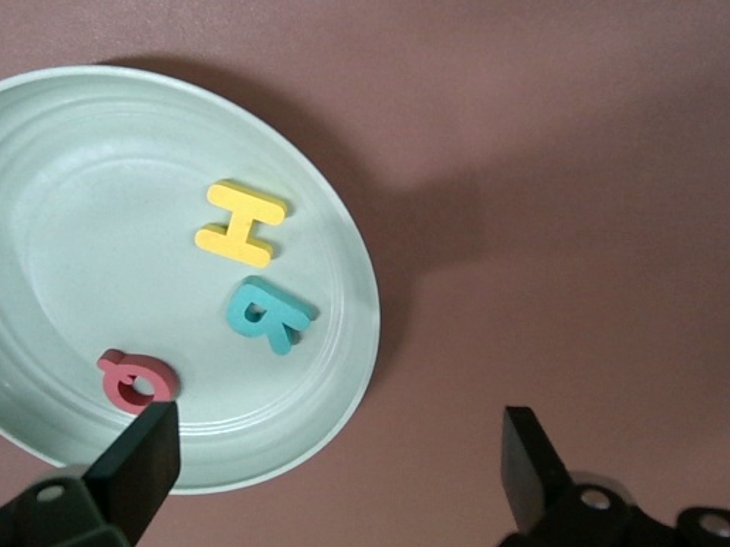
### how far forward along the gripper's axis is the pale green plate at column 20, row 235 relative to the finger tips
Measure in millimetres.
about 77 mm

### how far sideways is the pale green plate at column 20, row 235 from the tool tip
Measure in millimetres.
145 mm left

